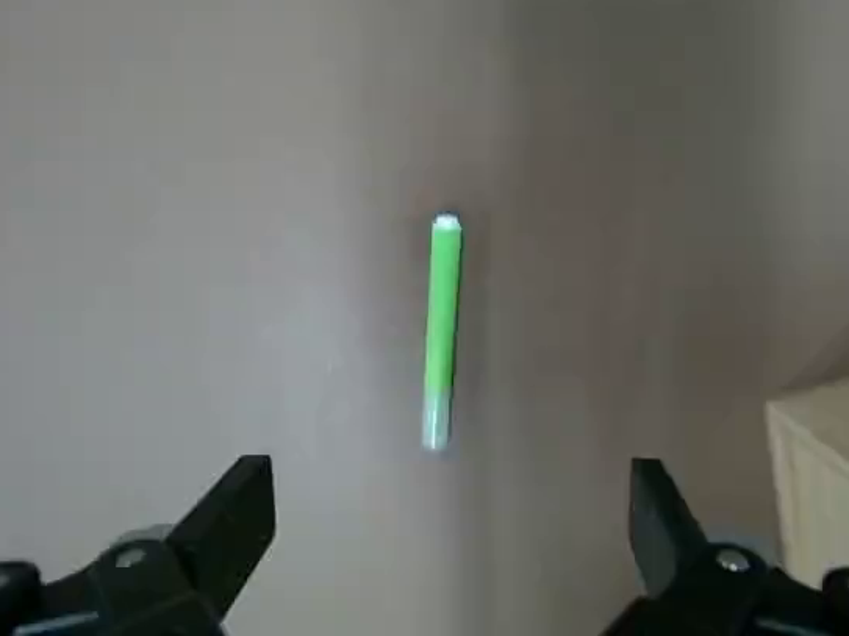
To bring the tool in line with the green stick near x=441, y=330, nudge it left.
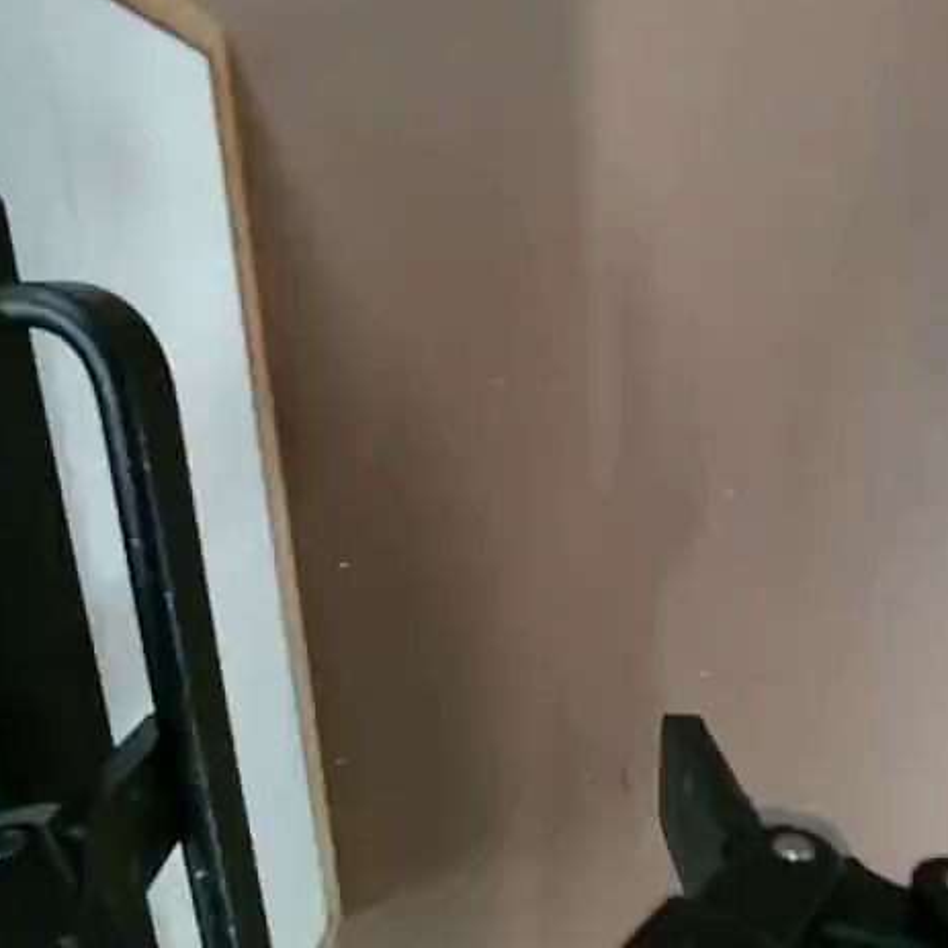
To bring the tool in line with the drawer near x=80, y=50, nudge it left.
